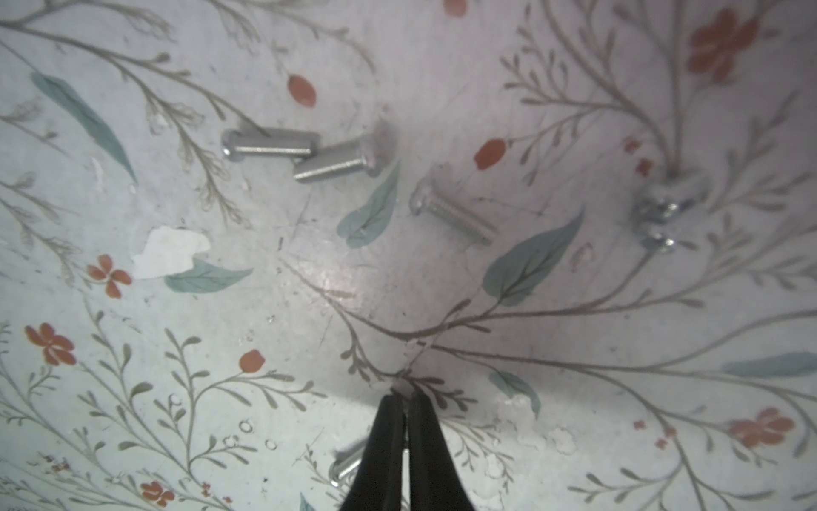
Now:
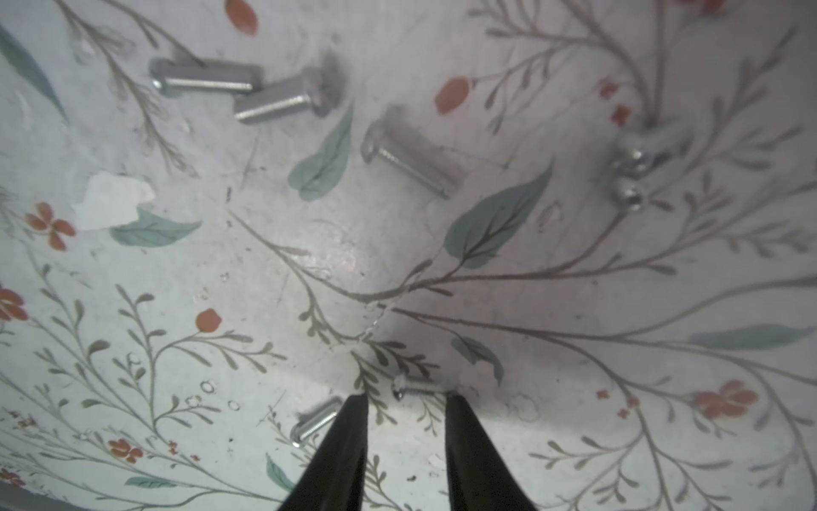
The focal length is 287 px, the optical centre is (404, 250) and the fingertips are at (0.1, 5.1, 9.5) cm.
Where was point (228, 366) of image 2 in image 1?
[268, 405]
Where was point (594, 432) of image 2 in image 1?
[633, 463]
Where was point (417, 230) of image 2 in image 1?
[457, 272]
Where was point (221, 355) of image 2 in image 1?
[262, 394]
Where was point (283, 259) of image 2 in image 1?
[328, 301]
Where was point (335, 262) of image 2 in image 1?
[377, 304]
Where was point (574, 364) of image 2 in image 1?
[610, 396]
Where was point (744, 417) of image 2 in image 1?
[783, 445]
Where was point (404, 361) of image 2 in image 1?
[442, 396]
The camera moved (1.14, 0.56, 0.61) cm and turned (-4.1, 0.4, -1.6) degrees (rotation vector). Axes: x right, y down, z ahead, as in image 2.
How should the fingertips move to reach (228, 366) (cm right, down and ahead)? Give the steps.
Same point in image 1: (268, 405)
Lens distortion: small
Without the rotation = (268, 405) rotated by (4.1, -0.4, 1.6) degrees = (266, 376)
Shift in x = 266 − 228 = 38 px
Pixels from centre = 266 − 404 = -138 px
Depth = (focal length × move right − pixels from centre × move ahead) / shift = (287 × 1.14 − (-138) × 0.61) / 38 = (327.18 − (-84.18)) / 38 = 411.36 / 38 = 10.8 cm
Right of the camera ≈ -6.7 cm
Down from the camera ≈ 4.1 cm
From the fingertips = (right, down, depth) − fingertips = (-6.7, 4.1, 10.8) − (0.1, 5.1, 9.5) = (-6.8, -1.0, 1.3) cm
Between the fingers? no
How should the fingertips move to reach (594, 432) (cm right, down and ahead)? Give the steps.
Same point in image 1: (633, 463)
Lens distortion: small
Without the rotation = (633, 463) rotated by (4.1, -0.4, 1.6) degrees = (613, 438)
Shift in x = 613 − 594 = 19 px
Pixels from centre = 613 − 404 = 209 px
Depth = (focal length × move right − pixels from centre × move ahead) / shift = (287 × 1.14 − 209 × 0.61) / 19 = (327.18 − 127.49) / 19 = 199.69 / 19 = 10.5 cm
Right of the camera ≈ 7.0 cm
Down from the camera ≈ 6.2 cm
From the fingertips = (right, down, depth) − fingertips = (7.0, 6.2, 10.5) − (0.1, 5.1, 9.5) = (6.9, 1.1, 1.0) cm
Between the fingers? no
